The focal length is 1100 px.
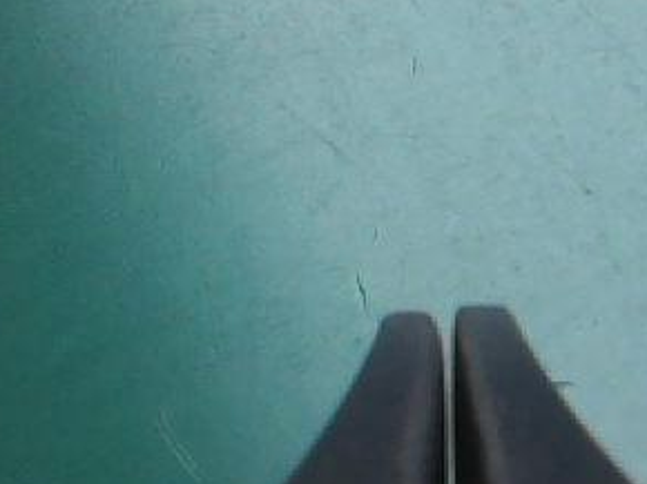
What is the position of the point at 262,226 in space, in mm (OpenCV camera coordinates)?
(-16, -4, 289)

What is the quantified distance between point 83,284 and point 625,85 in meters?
0.151

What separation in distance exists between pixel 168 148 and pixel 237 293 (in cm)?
4.9

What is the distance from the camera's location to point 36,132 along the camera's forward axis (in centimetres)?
31.3

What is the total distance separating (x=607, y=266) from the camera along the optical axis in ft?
0.882

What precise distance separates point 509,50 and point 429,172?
45 millimetres

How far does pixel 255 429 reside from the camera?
265 millimetres

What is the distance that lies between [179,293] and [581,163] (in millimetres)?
107

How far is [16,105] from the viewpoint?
31.8 centimetres

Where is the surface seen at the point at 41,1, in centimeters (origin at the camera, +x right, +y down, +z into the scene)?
(-8.4, -7.3, 33.6)

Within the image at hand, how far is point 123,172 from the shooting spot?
303 millimetres

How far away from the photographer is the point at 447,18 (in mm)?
312

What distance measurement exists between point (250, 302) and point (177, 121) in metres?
0.060

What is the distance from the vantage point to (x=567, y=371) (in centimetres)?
25.9

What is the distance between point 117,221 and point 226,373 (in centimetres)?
5.3

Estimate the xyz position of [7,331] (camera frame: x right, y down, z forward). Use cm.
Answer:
(-7.6, 2.1, 28.6)

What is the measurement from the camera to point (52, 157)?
308mm

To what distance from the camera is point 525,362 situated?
104 millimetres
